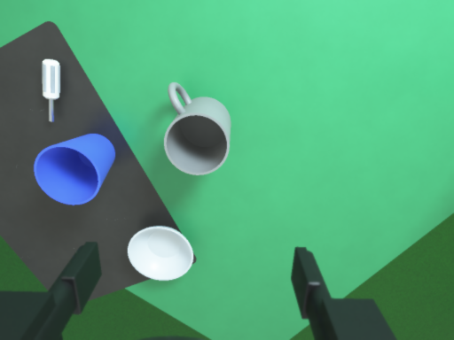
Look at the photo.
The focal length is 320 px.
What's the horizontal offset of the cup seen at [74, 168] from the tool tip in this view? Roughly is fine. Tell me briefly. Something like 0.22 m left.
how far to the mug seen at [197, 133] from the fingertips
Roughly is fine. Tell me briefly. 0.36 m.
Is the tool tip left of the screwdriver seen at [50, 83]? No.
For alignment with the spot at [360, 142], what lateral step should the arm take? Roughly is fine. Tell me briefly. For the spot at [360, 142]: 0.22 m right.
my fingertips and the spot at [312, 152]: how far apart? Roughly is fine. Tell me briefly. Something like 0.39 m.
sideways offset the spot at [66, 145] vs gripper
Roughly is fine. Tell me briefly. Estimate: 0.19 m left.
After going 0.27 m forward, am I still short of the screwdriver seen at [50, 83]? Yes.
